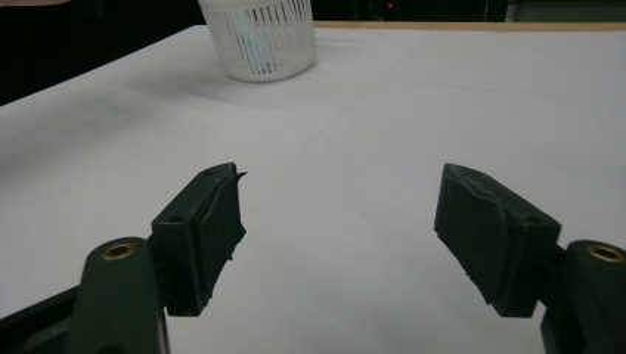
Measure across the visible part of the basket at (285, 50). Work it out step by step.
Actual size ≈ 11.6 cm
Edge pixels: (214, 41), (315, 41)
Size in the image = 315 - 214 = 101 px
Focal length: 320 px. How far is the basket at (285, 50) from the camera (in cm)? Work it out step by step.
Depth = focal length × actual size / size in the image = 320 × 11.6 / 101 = 36.8 cm
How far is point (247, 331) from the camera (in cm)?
15.1
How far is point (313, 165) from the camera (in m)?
0.237
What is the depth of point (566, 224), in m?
0.165
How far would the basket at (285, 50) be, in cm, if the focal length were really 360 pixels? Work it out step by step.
Depth = focal length × actual size / size in the image = 360 × 11.6 / 101 = 41.3 cm
